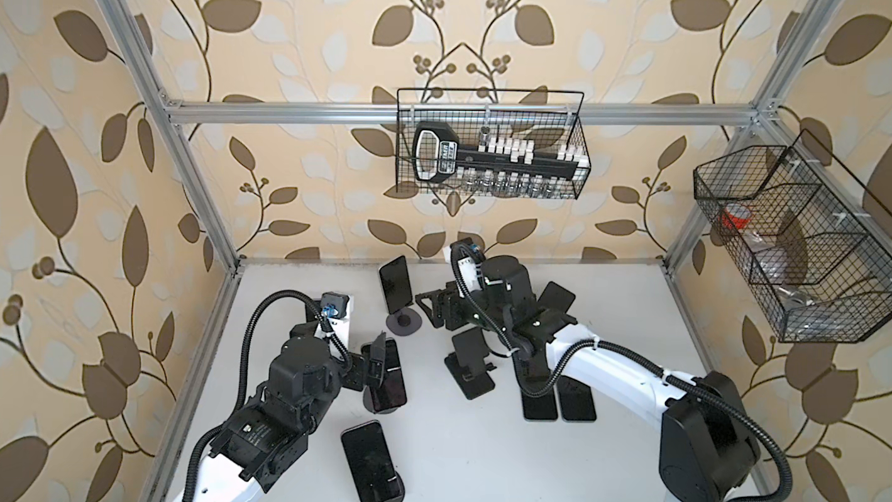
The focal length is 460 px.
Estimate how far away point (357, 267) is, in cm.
122.6
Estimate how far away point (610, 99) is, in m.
0.927
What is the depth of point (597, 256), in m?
1.259
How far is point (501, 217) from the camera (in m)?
1.155
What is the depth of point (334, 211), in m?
1.148
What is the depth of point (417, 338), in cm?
109.1
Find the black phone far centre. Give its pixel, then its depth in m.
(394, 267), 0.976 m
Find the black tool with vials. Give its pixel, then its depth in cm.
(500, 163), 85.6 cm
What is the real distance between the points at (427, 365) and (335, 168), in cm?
49.3
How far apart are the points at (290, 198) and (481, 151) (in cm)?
51.0
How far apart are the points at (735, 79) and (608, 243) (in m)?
0.438
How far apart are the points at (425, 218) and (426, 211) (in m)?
0.022
